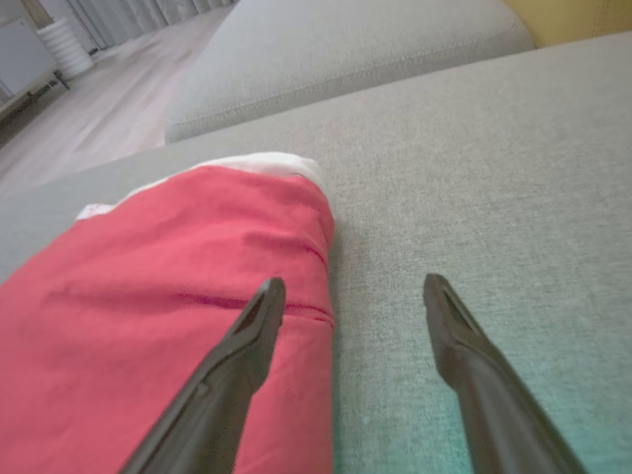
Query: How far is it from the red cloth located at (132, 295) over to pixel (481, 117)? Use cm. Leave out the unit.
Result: 21.8
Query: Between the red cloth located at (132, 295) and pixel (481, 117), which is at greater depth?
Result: pixel (481, 117)
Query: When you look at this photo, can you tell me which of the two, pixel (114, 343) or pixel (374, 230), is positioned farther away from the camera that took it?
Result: pixel (374, 230)
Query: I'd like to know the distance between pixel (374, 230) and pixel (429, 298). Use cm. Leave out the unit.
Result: 8.0
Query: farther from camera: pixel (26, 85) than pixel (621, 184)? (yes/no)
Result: yes
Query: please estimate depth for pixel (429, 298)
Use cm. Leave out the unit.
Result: 9.5
